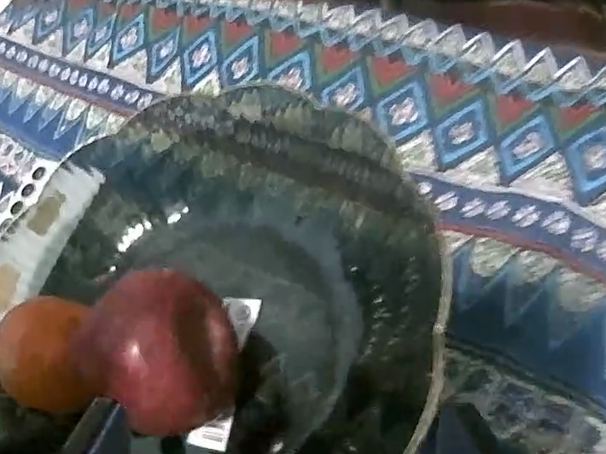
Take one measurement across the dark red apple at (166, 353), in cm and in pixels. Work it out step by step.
True span ≈ 6.6 cm
Edges: (108, 289), (220, 413)
Apparent span = √((220 - 108)² + (413 - 289)²) = 167 px
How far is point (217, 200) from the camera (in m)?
0.280
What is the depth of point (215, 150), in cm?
27.7
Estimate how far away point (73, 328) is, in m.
0.219
